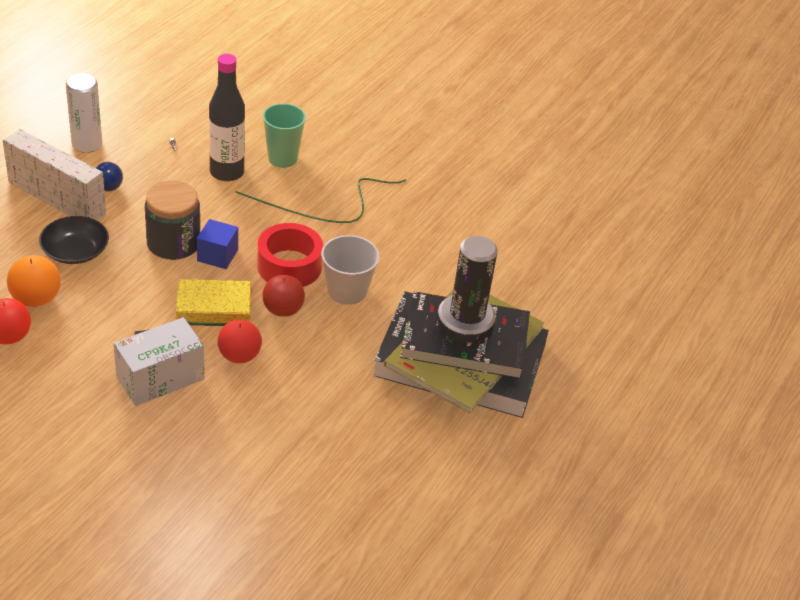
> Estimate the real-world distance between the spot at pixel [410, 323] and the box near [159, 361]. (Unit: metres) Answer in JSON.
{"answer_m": 0.37}
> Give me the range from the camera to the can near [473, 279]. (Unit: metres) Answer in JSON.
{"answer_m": 1.90}
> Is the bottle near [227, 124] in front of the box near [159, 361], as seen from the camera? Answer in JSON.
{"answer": false}
